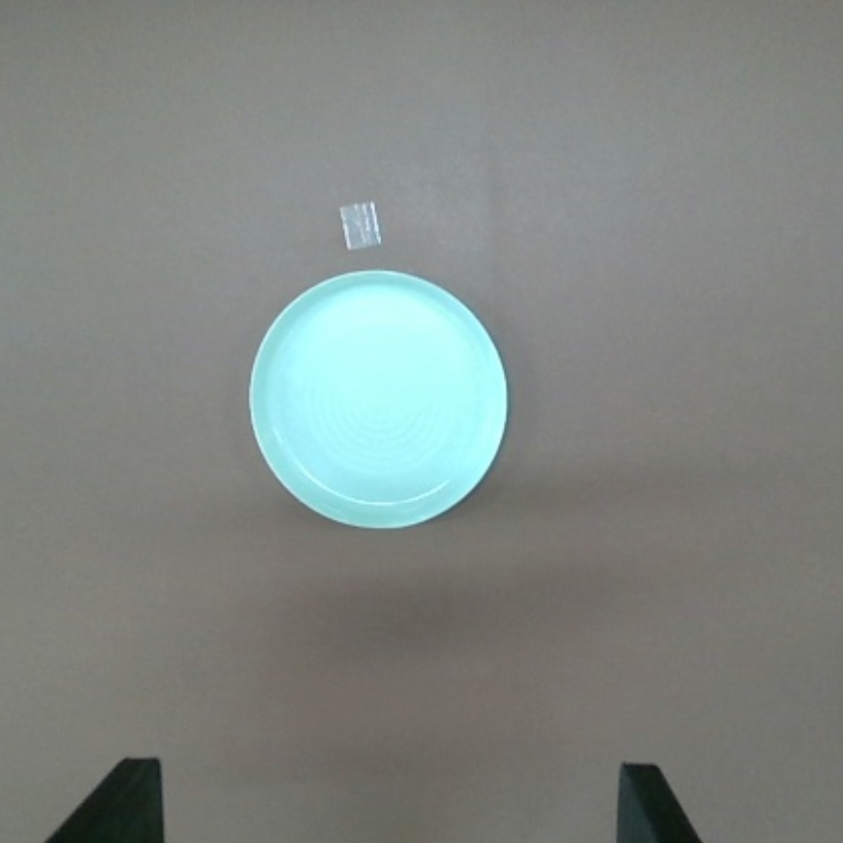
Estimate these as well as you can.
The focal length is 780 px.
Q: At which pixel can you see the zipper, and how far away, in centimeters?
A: I can't tell, because I don't see any zipper.
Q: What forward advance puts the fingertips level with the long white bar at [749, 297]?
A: I can't answer that: there isn't a long white bar in the photo.
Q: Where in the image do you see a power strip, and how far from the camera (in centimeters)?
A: This image doesn't seem to have a power strip in it.
